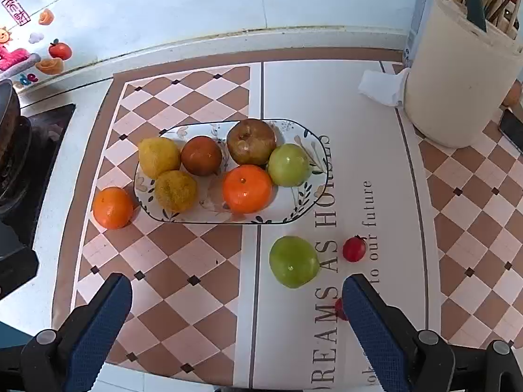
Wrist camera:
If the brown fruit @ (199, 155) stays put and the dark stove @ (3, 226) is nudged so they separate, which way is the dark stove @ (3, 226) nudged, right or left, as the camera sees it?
left
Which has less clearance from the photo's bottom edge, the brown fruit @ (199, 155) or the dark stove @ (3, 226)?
the dark stove
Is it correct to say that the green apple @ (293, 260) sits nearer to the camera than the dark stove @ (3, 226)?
yes
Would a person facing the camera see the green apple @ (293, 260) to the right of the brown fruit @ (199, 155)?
no
